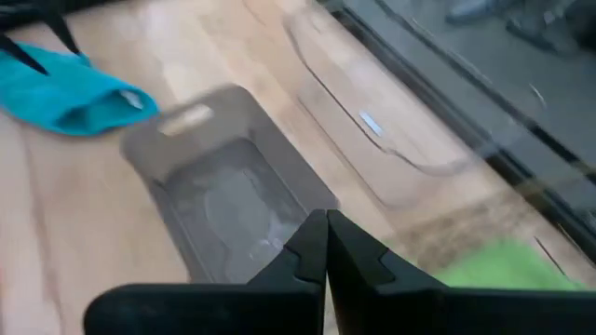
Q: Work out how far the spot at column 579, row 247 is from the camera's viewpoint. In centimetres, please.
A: 32.3 cm
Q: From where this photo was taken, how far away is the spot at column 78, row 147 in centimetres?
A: 37.7 cm
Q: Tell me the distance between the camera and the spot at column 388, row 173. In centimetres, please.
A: 36.7 cm
